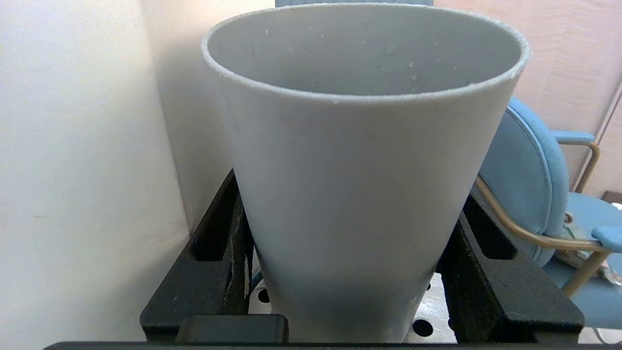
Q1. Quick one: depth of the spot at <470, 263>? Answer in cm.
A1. That's 8.0 cm.

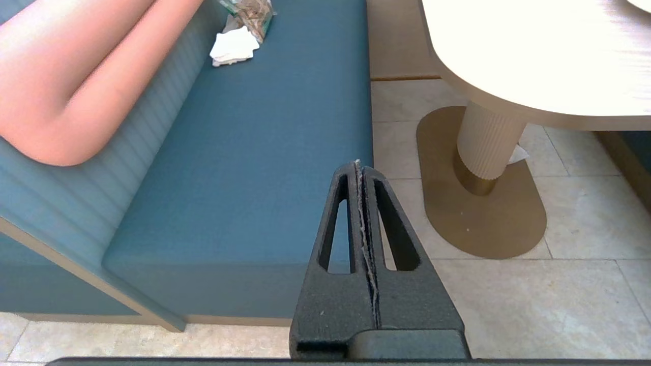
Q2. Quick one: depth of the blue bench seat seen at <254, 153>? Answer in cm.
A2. That's 70.7 cm.

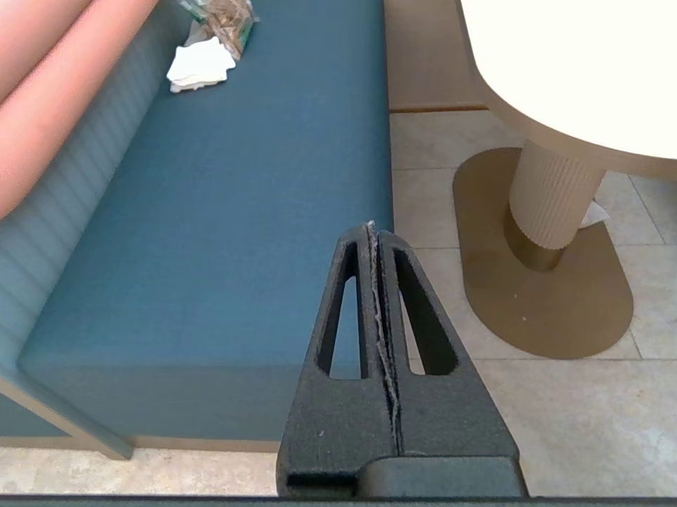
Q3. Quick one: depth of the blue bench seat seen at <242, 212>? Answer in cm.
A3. That's 70.0 cm.

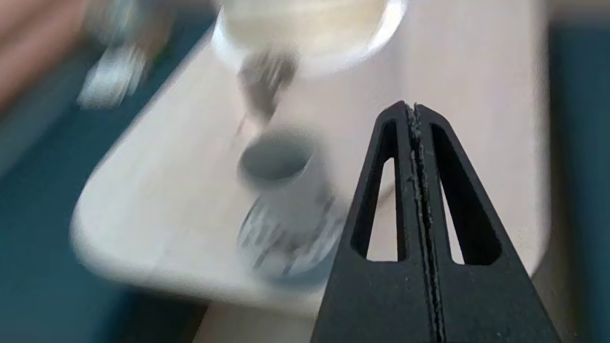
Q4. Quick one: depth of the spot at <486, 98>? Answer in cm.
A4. That's 70.1 cm.

